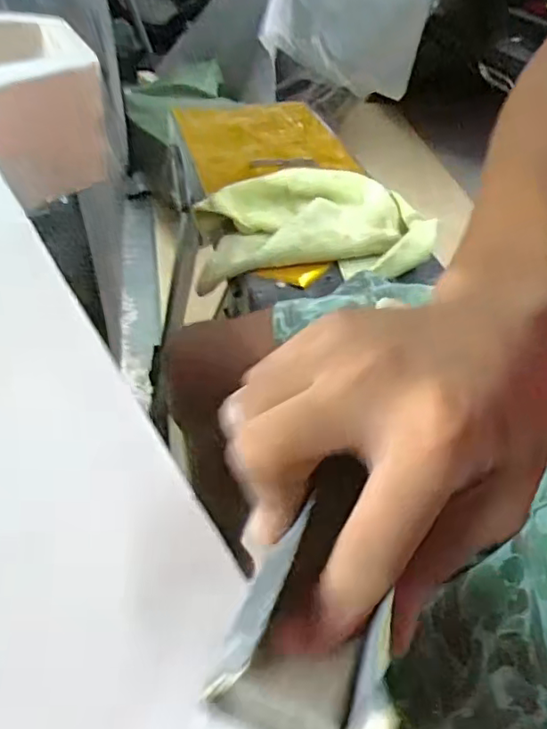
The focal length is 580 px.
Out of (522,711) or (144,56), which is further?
(144,56)

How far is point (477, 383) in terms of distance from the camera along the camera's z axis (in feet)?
0.562

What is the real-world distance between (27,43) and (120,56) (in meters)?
2.009

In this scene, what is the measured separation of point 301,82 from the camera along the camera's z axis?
7.387ft

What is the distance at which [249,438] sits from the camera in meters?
0.178

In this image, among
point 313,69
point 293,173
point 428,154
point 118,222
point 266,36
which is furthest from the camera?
point 428,154

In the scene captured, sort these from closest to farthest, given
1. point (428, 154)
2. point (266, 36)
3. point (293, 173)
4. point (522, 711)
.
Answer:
1. point (522, 711)
2. point (293, 173)
3. point (266, 36)
4. point (428, 154)

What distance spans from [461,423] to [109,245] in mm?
1780

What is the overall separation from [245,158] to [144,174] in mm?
1266

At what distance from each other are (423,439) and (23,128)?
2.409ft

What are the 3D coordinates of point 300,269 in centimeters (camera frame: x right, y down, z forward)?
(3.2, -11.0, 66.7)

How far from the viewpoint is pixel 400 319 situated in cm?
21.0

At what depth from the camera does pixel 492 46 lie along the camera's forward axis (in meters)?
2.315

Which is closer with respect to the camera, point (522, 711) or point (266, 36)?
point (522, 711)

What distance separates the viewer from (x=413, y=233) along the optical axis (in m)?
0.670

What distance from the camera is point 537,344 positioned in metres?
0.211

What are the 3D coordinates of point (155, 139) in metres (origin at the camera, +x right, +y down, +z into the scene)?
(-0.406, -0.774, 1.980)

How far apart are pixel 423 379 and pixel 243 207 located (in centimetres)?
56.9

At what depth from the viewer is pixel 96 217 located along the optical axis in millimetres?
1779

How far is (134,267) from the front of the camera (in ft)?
6.090

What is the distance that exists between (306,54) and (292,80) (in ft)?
0.387

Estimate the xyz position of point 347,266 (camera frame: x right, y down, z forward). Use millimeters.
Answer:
(87, -115, 674)

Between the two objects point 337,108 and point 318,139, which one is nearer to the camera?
point 318,139
